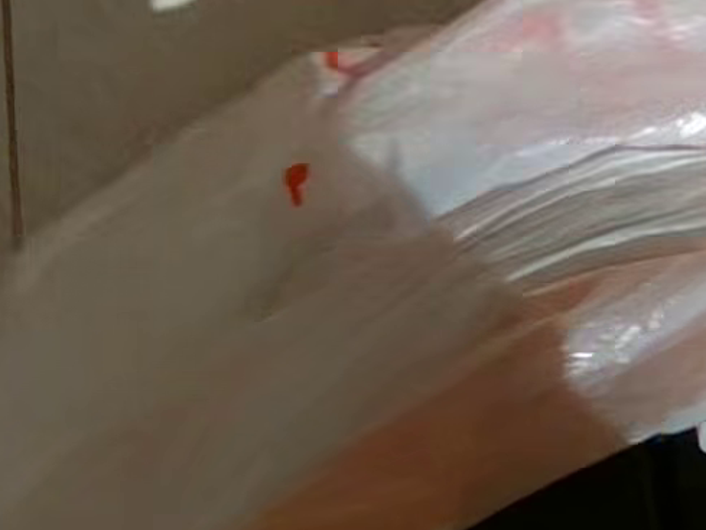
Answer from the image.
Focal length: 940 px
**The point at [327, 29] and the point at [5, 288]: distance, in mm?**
161

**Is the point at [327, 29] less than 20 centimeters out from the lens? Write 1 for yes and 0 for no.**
0

